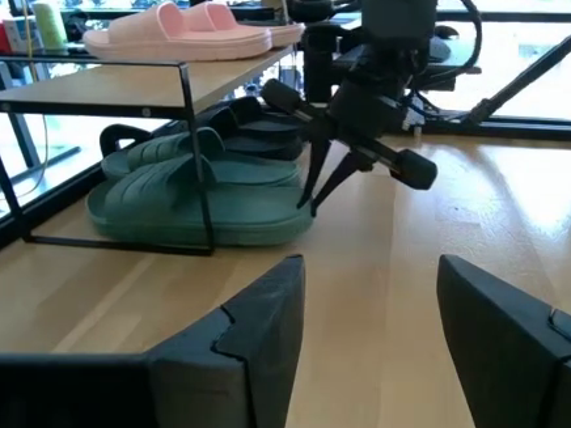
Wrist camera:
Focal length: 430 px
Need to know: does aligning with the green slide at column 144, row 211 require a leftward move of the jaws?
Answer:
Yes.
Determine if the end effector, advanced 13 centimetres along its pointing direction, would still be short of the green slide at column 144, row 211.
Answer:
Yes.
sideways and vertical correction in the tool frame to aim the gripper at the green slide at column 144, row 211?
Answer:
Left: 19.5 centimetres, down: 9.2 centimetres.
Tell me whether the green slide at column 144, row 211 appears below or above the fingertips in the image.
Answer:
Above.
